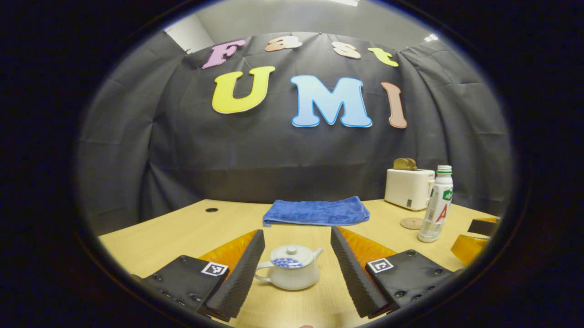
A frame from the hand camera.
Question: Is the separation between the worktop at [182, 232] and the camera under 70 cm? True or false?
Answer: True.

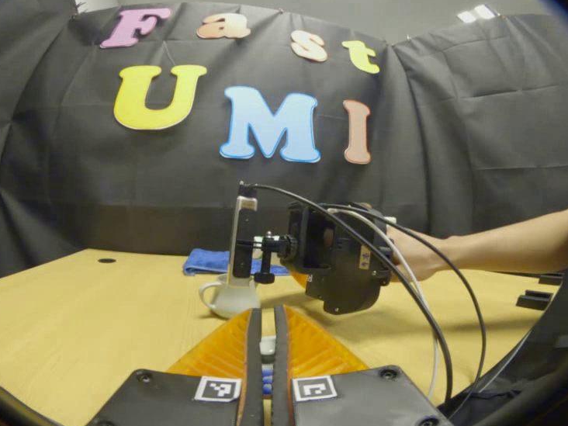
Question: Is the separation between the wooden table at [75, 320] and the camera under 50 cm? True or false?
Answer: True.

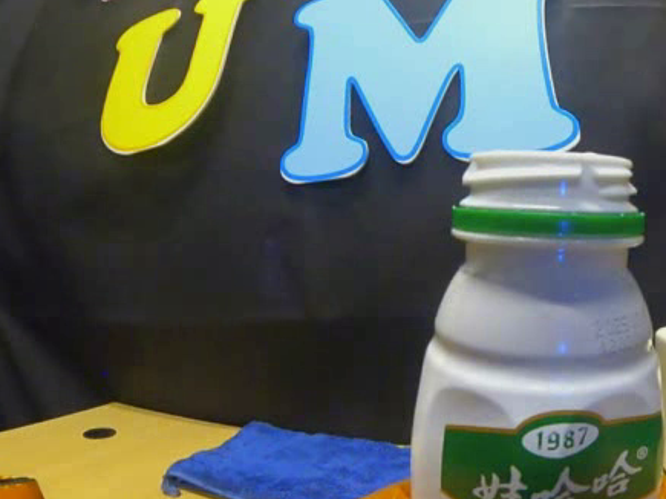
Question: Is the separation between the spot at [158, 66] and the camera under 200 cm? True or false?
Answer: True.

